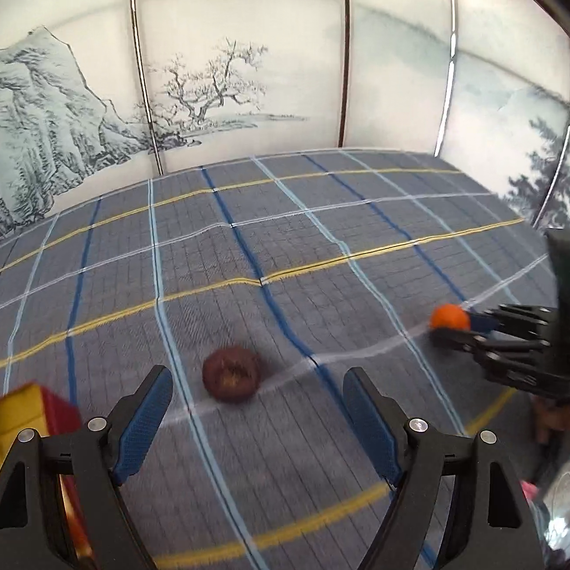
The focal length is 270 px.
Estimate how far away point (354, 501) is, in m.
0.134
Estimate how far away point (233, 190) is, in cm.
39.9
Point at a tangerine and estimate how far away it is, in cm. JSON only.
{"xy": [450, 317], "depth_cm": 19.0}
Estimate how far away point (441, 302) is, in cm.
24.1
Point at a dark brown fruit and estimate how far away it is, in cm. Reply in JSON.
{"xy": [232, 373], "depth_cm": 17.7}
